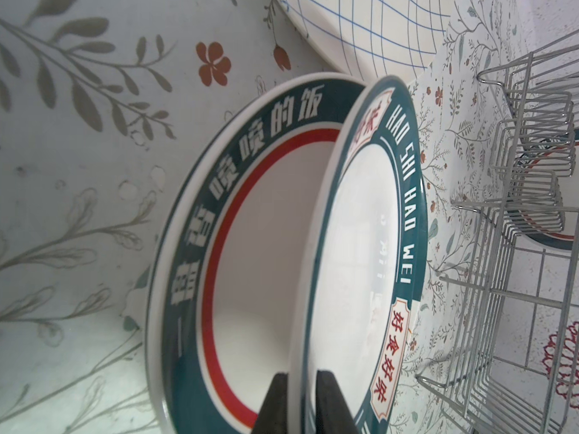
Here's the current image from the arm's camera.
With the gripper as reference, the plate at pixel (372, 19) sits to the right.
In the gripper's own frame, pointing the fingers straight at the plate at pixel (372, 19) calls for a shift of 1.6 inches to the right and 4.5 inches up.
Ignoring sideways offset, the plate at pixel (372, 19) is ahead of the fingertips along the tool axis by 6.0 inches.
